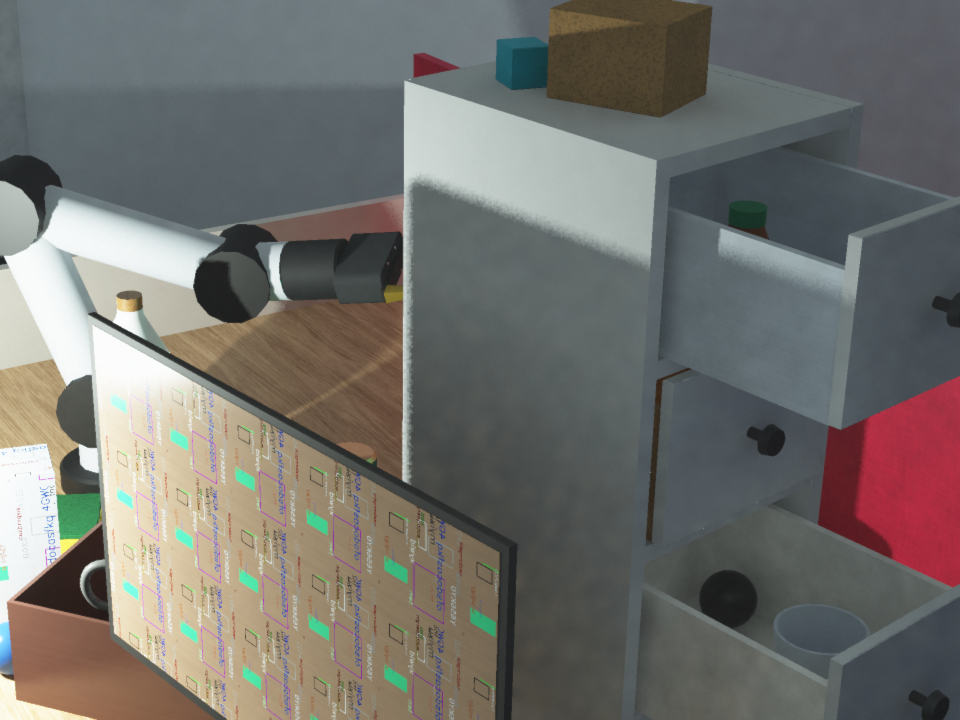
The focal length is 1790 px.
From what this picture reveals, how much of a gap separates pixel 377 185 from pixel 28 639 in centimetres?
308.9

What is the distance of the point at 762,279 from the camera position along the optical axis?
133.4 centimetres

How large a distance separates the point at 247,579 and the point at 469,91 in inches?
18.16

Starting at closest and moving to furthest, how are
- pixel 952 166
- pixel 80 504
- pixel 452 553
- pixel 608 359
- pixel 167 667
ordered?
pixel 452 553 < pixel 608 359 < pixel 167 667 < pixel 80 504 < pixel 952 166

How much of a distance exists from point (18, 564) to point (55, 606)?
0.081m

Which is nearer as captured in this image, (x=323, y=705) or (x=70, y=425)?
(x=323, y=705)

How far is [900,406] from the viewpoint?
6.880 ft

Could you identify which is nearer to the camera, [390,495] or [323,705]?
[390,495]

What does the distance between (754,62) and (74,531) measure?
2429 millimetres

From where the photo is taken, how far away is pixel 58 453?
241.2 centimetres

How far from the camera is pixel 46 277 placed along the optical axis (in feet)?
7.180

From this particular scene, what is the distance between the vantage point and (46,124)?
17.856 feet

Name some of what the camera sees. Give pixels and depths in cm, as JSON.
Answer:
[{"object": "cube", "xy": [522, 63], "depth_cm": 151.8}]

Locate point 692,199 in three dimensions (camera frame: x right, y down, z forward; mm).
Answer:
(189, -143, 1590)

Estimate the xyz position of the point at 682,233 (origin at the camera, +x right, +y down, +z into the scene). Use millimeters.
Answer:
(157, -98, 1383)

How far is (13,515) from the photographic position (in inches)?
76.57

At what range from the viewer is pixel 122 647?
69.60 inches

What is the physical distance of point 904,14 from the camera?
3.895 meters
